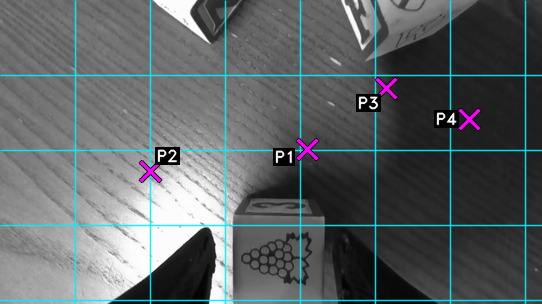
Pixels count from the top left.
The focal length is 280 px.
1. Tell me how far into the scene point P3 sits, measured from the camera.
The camera sees point P3 at a depth of 0.114 meters.
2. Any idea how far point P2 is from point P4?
The segment joining point P2 and point P4 has a length of 0.137 meters.
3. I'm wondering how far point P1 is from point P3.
Point P1 lies at a distance from point P3 of about 0.041 meters.
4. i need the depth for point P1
Point P1 is at a depth of 0.117 meters.
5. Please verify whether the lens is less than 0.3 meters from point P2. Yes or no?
Yes
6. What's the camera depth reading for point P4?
In this image, the depth of point P4 is roughly 0.113 meters.
